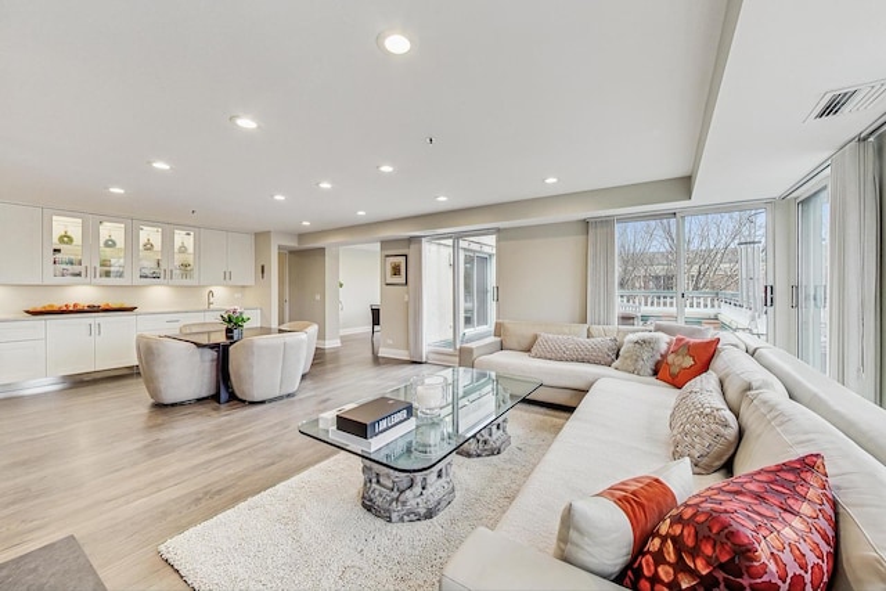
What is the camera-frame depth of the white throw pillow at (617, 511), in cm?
85.9
